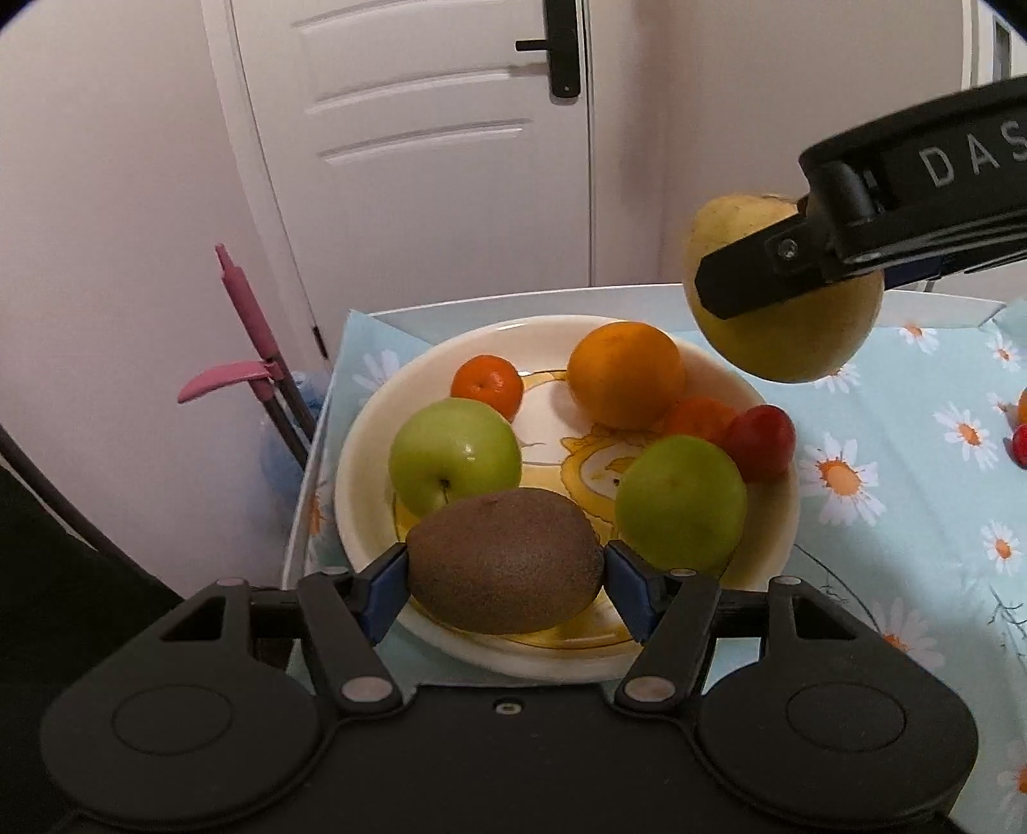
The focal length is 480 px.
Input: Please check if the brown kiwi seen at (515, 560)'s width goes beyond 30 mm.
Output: yes
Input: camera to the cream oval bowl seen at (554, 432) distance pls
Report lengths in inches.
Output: 9.5 in
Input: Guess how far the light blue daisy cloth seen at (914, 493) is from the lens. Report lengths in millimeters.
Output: 195 mm
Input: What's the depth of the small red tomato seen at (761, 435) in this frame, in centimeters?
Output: 16.9 cm
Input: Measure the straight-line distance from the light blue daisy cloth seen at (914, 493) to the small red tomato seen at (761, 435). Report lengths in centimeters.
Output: 13.6 cm
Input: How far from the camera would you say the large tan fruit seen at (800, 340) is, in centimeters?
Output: 11.5 cm
